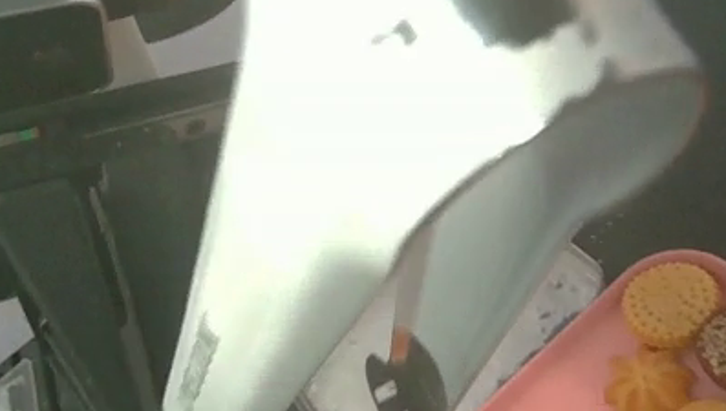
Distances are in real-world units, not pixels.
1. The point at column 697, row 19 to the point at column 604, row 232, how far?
~20.0 cm
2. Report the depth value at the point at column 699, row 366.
~38.2 cm
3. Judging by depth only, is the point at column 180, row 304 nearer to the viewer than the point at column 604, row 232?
Yes
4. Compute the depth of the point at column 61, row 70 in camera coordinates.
~15.6 cm
